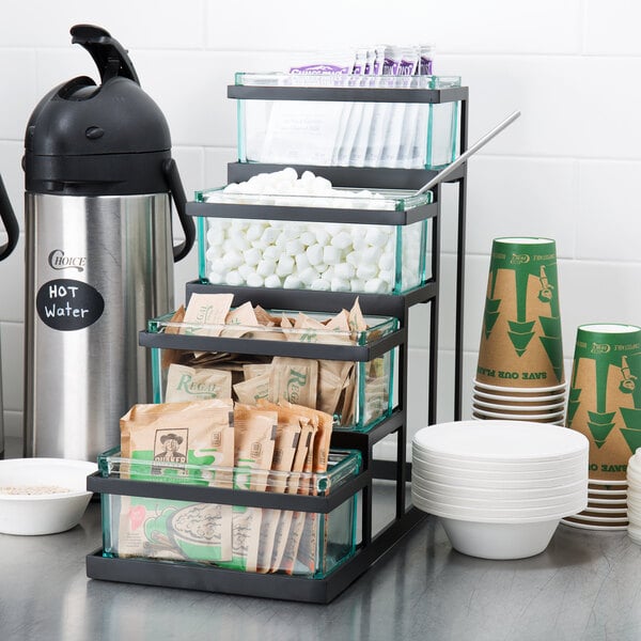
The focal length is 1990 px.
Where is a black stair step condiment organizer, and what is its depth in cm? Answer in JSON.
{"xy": [313, 350], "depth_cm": 173.9}
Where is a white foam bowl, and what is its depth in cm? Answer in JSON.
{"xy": [500, 440], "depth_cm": 182.2}
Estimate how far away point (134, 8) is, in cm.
220.2
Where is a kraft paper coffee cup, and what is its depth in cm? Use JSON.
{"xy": [521, 316], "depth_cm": 193.4}
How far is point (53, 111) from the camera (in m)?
1.92
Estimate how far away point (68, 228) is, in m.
1.95
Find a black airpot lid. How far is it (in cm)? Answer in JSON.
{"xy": [97, 129], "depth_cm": 191.2}
